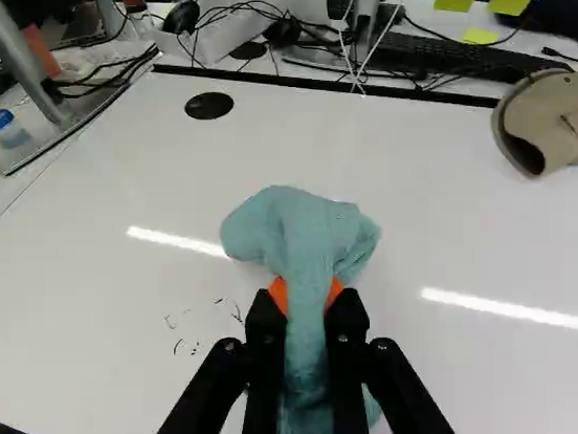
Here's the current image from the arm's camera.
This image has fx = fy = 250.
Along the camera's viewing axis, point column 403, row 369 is 0.102 meters out.
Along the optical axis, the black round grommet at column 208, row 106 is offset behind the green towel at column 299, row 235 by 0.353 meters.
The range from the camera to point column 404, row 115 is 0.457 meters.
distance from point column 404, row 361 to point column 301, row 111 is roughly 0.450 meters
